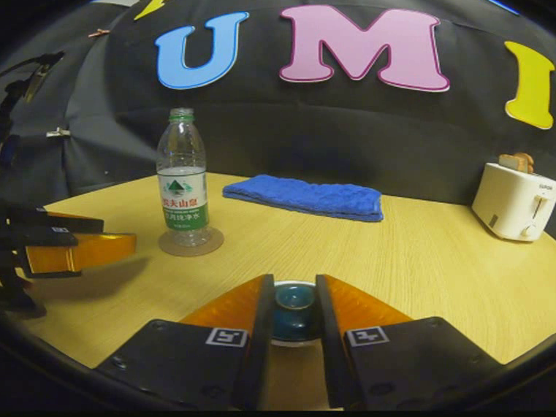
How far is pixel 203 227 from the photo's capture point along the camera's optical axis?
0.282m

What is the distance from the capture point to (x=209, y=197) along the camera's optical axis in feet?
1.583

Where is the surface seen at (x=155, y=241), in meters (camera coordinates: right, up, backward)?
(-0.187, -0.057, -0.292)

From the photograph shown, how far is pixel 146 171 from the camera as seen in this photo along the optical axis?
2.395 feet

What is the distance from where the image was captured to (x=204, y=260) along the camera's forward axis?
264 mm

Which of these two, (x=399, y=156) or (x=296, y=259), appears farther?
(x=399, y=156)

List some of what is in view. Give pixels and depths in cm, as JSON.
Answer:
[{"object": "teacup", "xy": [294, 308], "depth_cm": 11.4}]

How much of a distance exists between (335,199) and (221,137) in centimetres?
37.3

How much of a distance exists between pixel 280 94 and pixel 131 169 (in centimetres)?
63.7

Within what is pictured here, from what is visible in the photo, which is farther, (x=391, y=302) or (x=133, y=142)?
(x=133, y=142)

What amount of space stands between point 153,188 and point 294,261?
0.472 metres

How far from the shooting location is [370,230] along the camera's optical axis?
14.28 inches

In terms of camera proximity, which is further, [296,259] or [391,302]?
[296,259]

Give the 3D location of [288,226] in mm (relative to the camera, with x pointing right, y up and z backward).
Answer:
(17, -34, -375)

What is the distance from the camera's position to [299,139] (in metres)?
0.520

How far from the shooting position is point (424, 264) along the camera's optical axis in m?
0.253

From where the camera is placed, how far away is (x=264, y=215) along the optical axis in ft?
1.349

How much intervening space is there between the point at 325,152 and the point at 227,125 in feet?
0.909
